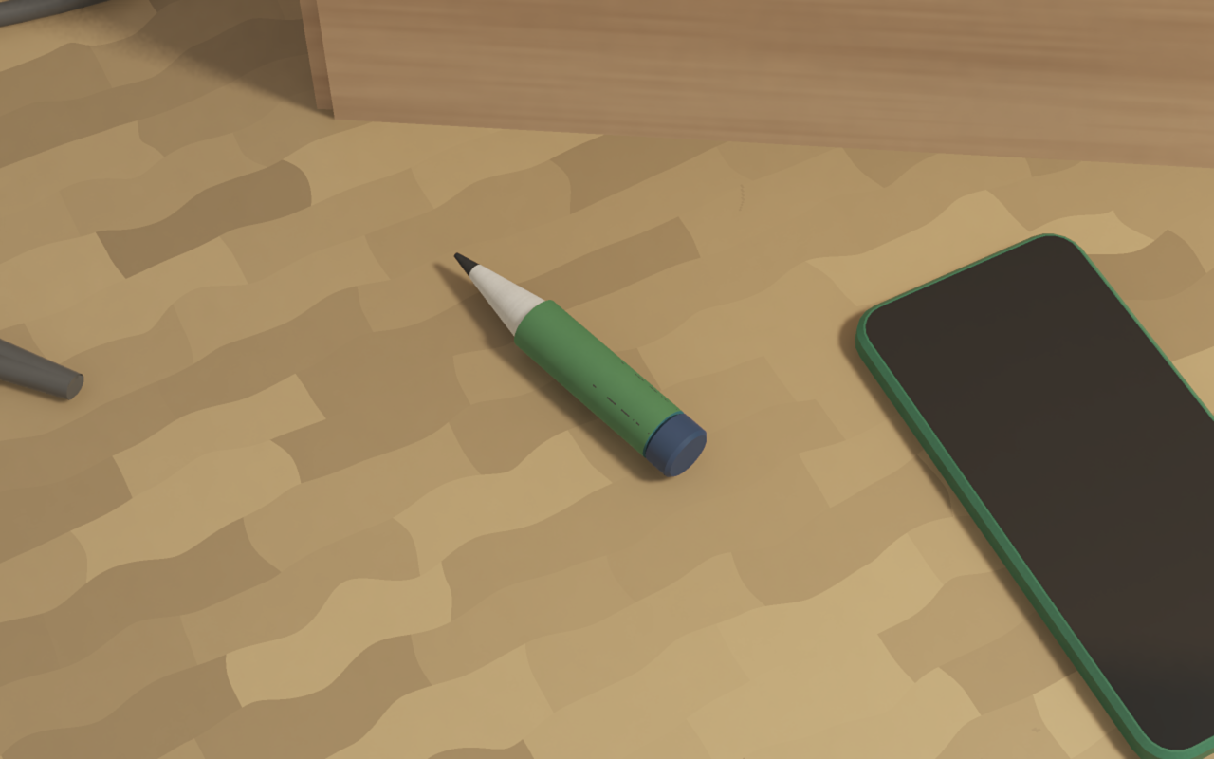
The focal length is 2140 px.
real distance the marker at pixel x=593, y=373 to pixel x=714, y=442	1.4 in
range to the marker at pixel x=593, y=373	21.2 in
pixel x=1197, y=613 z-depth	20.1 in
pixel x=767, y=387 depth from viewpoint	21.8 in
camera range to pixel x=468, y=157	23.4 in
